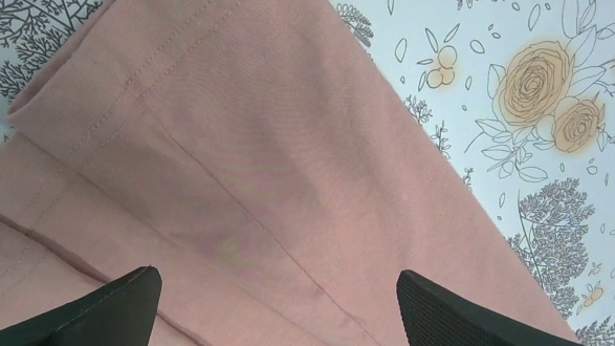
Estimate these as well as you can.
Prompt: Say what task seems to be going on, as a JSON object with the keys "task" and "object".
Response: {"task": "folding or handling cloth", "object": "pink fabric"}

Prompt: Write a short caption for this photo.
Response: Folded pink fabric on a floral surface

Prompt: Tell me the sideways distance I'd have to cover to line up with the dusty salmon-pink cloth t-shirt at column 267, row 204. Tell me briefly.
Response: For the dusty salmon-pink cloth t-shirt at column 267, row 204: 4 millimeters to the left.

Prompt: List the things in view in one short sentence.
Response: A piece of pink fabric with stitched seams lies on a white surface printed with flowers and leaves, with two dark gripper fingers at the bottom edge.

